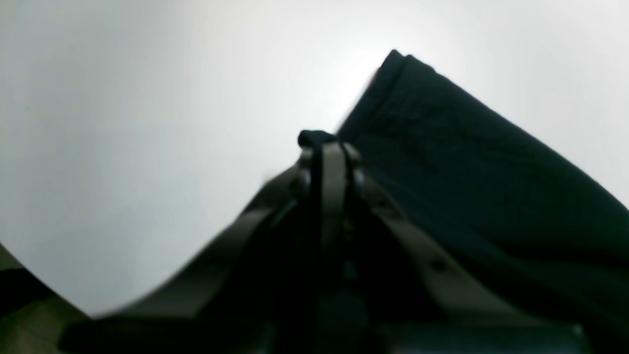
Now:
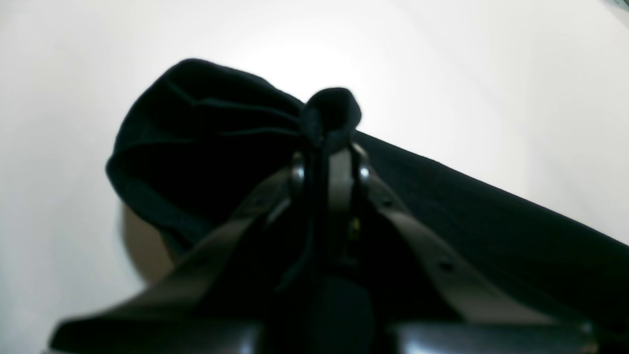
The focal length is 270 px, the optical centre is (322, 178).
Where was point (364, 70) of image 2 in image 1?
[623, 73]
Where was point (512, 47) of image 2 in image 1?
out of view
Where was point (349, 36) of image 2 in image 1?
[616, 25]
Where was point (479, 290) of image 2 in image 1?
on the gripper
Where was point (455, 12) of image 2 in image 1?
out of view
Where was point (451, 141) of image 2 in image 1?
out of view
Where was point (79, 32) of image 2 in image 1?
out of view
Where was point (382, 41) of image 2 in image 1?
out of view
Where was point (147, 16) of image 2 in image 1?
out of view
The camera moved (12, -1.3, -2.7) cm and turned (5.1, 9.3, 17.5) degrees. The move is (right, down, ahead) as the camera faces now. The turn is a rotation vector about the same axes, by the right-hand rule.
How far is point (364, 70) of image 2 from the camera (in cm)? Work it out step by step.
Same point in image 1: (623, 73)
Lens distortion: too large to triangulate
Depth ≈ 26.7 cm
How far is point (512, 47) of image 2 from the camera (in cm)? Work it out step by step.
Same point in image 1: out of view, so can't triangulate
Depth ≈ 31.5 cm
